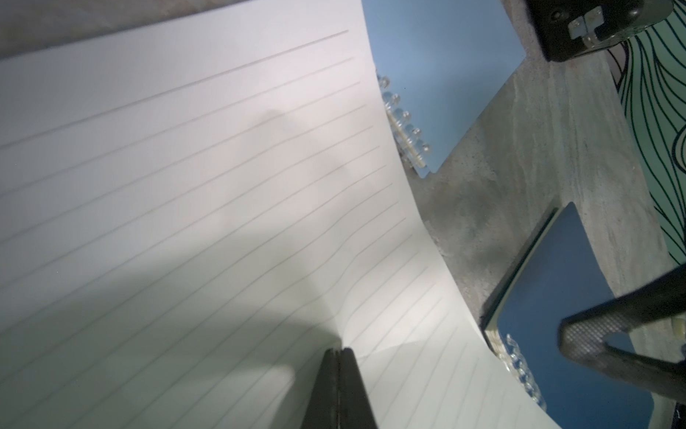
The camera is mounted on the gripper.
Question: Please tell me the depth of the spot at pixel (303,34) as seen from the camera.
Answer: Approx. 9.0 centimeters

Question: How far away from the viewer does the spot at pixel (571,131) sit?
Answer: Approx. 25.2 centimeters

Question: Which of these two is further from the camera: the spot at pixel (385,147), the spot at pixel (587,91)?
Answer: The spot at pixel (587,91)

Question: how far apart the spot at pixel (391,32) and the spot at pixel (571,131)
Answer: Approx. 24.2 centimeters

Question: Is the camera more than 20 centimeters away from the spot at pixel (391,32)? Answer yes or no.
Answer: No

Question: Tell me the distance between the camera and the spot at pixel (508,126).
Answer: Approx. 19.0 centimeters

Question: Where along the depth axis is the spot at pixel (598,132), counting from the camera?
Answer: Approx. 29.2 centimeters

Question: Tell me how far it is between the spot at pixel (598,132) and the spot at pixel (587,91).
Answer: Approx. 4.6 centimeters

